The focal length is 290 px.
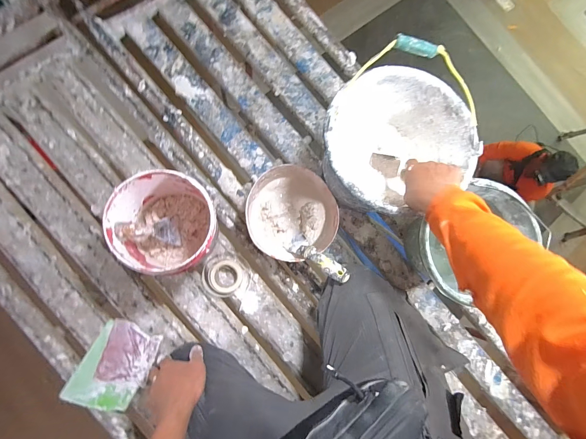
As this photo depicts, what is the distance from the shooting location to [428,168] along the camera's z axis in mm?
471

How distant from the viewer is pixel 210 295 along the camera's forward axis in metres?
0.668

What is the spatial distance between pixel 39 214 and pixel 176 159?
1.031 feet

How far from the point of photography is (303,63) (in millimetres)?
756

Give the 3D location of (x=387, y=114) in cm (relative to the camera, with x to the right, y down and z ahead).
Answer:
(21.8, -24.2, 67.6)

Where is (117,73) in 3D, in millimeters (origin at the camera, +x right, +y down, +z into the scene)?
(-416, -346, 698)

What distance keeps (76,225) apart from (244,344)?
45.8 cm

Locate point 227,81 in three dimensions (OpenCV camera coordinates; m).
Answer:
(-0.162, -0.342, 0.727)

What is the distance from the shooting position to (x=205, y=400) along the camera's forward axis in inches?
18.82

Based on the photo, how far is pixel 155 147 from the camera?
708 mm

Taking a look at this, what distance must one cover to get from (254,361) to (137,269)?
344 millimetres

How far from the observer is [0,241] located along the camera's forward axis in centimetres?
61.2

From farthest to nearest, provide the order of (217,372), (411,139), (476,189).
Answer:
(411,139), (476,189), (217,372)

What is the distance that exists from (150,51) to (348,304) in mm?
750

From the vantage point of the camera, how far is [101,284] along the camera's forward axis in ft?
2.078

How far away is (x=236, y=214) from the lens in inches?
27.46

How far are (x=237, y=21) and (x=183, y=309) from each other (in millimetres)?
720

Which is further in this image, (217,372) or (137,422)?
(137,422)

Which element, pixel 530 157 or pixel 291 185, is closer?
pixel 291 185

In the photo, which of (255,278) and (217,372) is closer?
(217,372)

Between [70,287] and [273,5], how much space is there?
2.743ft

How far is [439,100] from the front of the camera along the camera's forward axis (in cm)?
55.8

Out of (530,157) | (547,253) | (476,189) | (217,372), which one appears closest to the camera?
(547,253)
